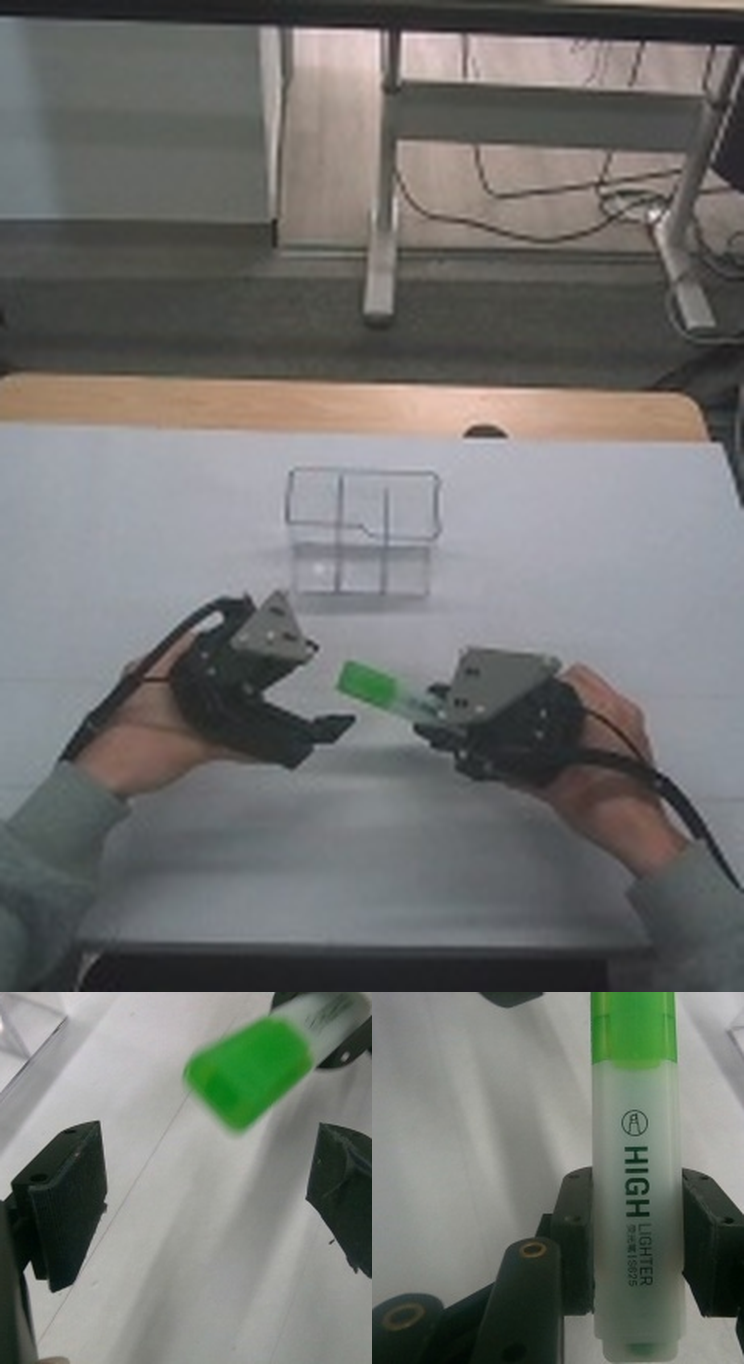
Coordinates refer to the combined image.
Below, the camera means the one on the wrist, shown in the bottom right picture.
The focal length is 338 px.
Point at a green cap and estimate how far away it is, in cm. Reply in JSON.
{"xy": [631, 1026], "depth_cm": 7.6}
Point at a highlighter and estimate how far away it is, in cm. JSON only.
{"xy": [637, 1202], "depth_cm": 7.8}
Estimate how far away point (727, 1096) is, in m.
0.215
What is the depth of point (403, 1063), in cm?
15.9
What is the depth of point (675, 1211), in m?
0.082
